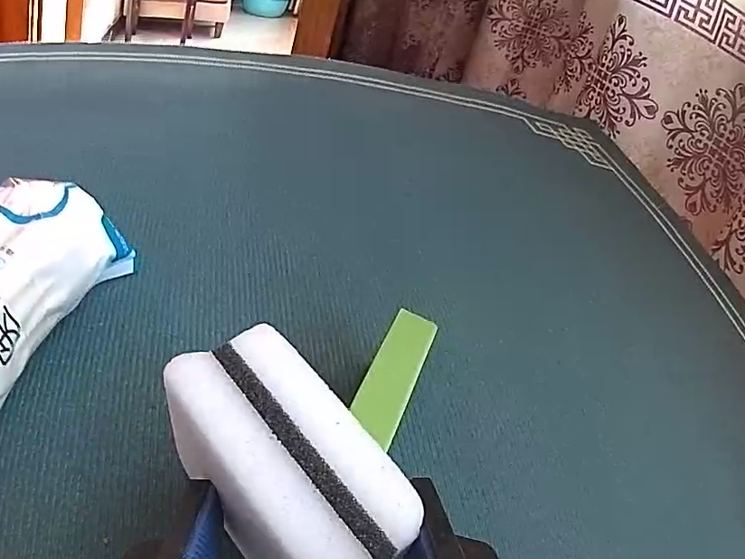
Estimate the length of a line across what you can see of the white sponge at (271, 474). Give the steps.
True size ≈ 3.2 cm
Edge pixels: (223, 510), (352, 415)
Apparent size = sqrt((352 - 223)^2 + (510 - 415)^2) = 160 px
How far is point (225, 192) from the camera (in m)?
0.256
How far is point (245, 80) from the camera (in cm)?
35.1
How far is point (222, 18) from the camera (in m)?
2.816
